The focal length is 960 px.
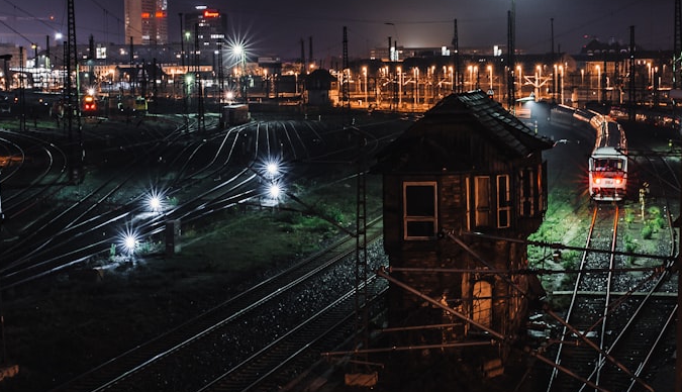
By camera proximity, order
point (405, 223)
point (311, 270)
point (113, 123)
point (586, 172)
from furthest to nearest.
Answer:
point (113, 123) > point (586, 172) > point (311, 270) > point (405, 223)

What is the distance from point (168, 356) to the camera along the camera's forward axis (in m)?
17.9

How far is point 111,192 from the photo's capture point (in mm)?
36463

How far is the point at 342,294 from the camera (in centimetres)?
2285

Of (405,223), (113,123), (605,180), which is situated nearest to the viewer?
(405,223)

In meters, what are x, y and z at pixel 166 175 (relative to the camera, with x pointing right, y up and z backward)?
(-7.44, 0.89, -41.05)

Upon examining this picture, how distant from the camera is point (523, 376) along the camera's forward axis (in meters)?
16.8

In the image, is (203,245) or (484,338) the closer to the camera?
(484,338)

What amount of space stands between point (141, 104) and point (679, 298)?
7315 cm

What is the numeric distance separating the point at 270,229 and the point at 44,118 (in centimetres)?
4942

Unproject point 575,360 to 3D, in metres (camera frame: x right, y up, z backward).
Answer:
(4.47, -3.13, -18.18)

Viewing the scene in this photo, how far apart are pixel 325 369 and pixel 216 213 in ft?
53.7

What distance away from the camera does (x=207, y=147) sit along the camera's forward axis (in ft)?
166

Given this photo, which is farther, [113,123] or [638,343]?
[113,123]

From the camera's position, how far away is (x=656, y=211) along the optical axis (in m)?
32.5

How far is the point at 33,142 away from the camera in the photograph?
5262cm

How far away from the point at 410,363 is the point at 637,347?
4926mm

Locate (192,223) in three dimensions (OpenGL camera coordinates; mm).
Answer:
(-4789, -891, -31148)

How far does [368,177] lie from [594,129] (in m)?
13.1

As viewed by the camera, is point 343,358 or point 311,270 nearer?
point 343,358

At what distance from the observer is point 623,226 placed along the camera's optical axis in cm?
3046

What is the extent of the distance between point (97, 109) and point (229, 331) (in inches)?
2384

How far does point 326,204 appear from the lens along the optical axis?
35.9m
